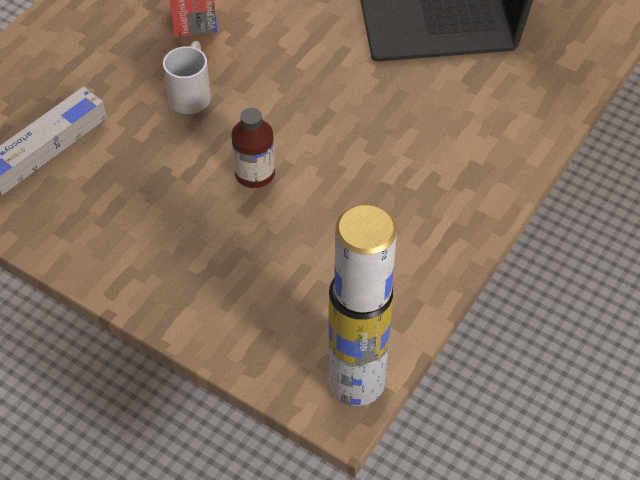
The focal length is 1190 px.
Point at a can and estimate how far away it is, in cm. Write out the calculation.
Pixel: (364, 257)
Endpoints: (335, 257), (394, 259)
Size in pixels = √((394 - 335)² + (259 - 257)²) = 59 px
Actual size ≈ 6.4 cm
Distance = focal length · actual size / size in pixels = 1190 · 6.4 / 59 = 129.1 cm
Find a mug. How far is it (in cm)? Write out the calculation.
Pixel: (187, 79)
Endpoints: (182, 47), (192, 113)
Size in pixels = √((192 - 182)² + (113 - 47)²) = 67 px
Actual size ≈ 10.1 cm
Distance = focal length · actual size / size in pixels = 1190 · 10.1 / 67 = 179.4 cm
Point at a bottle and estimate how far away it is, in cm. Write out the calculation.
Pixel: (253, 150)
Endpoints: (233, 149), (273, 146)
Size in pixels = √((273 - 233)² + (149 - 146)²) = 40 px
Actual size ≈ 5.6 cm
Distance = focal length · actual size / size in pixels = 1190 · 5.6 / 40 = 166.6 cm
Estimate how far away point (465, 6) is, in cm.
194.9
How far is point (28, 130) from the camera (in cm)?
175.6
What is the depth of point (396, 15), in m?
1.938
